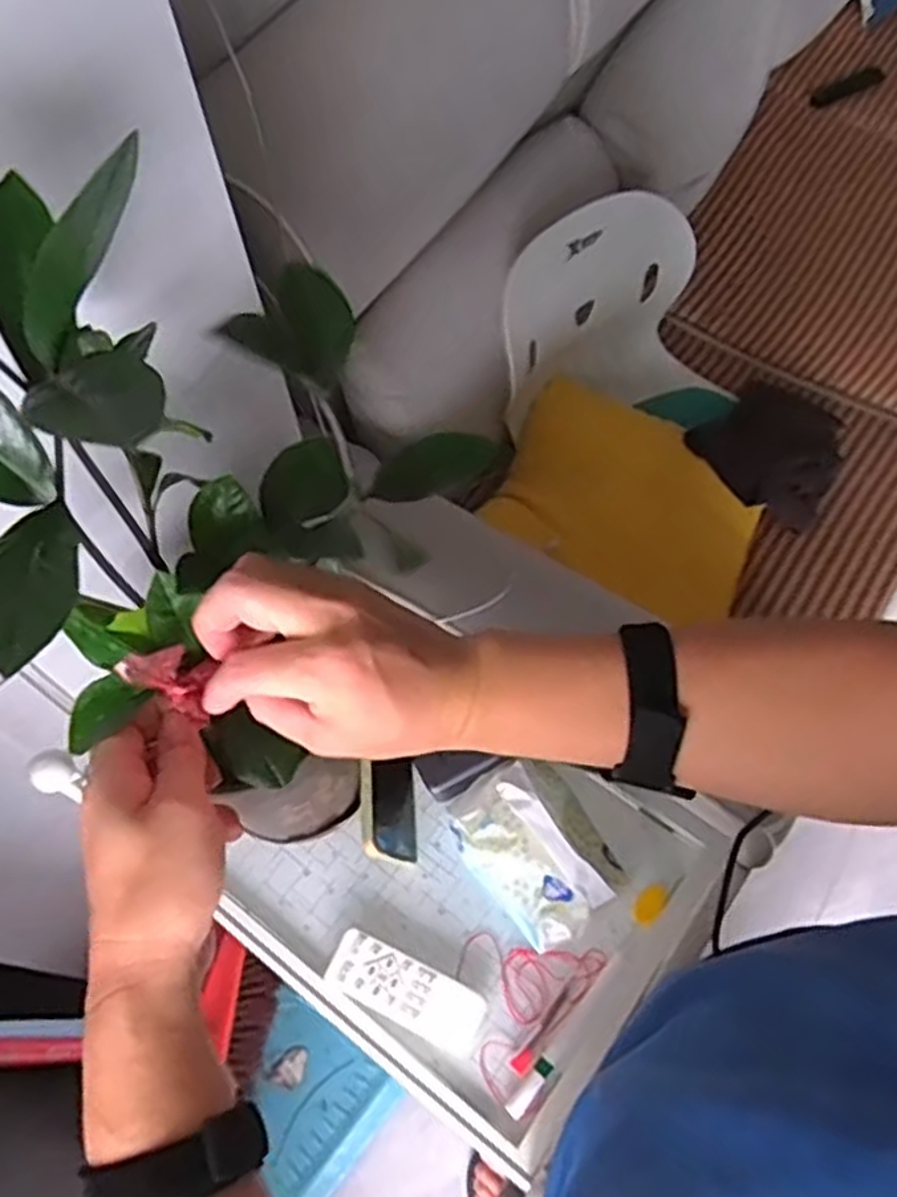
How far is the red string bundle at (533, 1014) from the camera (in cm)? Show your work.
Opposite edges: (520, 946), (520, 1119)
True span across the view ≈ 13.1 cm
Span in the image = 1119 − 946 = 173 px
Focal length ≈ 880 px
Depth = focal length × true span / span in the image = 880 × 13.1 / 173 = 66.6 cm
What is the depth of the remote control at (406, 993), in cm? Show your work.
Opposite edges: (333, 955), (480, 1032)
True span across the view ≈ 12.4 cm
Span in the image = √((480 − 333)² + (1032 − 955)²) = 166 px
Depth = focal length × true span / span in the image = 880 × 12.4 / 166 = 65.7 cm
